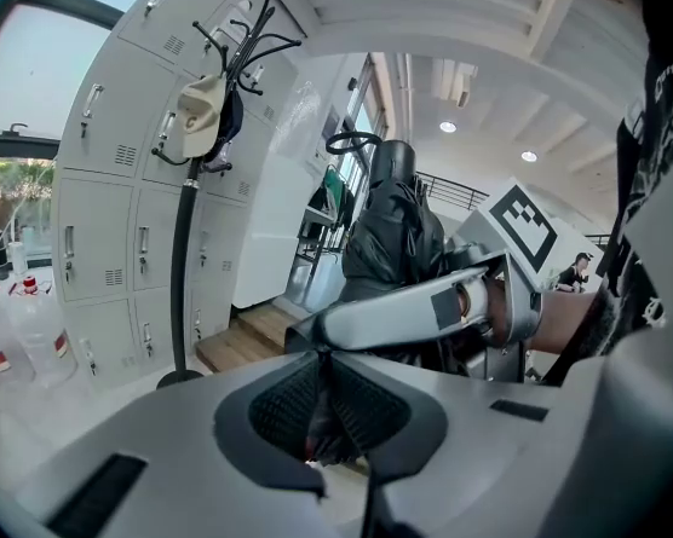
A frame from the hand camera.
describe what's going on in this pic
A gripper camera looks out over a bright white room where another handheld gripper is next to a bundle of black fabric, with storage units and a stand off to the left.
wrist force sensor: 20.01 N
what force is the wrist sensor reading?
The wrist sensor reads 20.01 N.
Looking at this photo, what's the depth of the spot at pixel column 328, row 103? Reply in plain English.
Its depth is about 5.6 ft.
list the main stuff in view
lockers, coat rack, caps, black folded umbrella, grippers, wooden steps, clear plastic bottle
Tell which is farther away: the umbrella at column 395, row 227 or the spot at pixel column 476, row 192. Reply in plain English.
That would be the spot at pixel column 476, row 192.
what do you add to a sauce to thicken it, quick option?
a cornstarch slurry
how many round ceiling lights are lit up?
Two round ceiling lights are lit.
